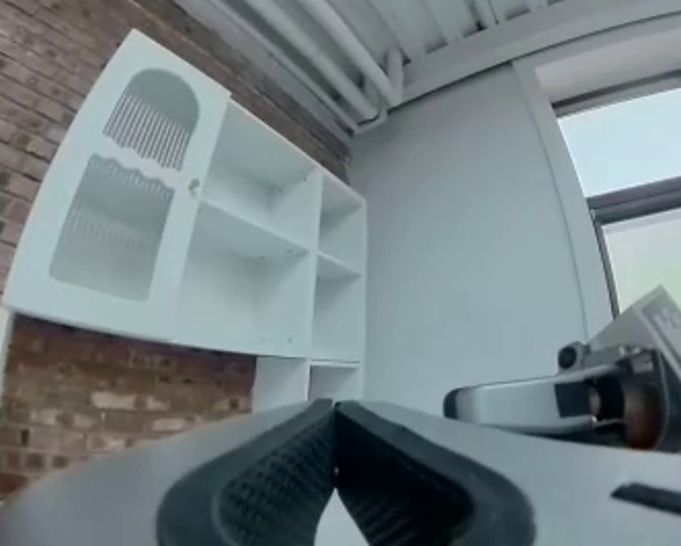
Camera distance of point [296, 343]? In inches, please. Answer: 34.7 in
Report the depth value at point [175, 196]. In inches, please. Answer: 23.2 in
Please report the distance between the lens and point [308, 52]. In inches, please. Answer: 45.7 in
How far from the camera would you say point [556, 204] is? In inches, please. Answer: 42.3 in
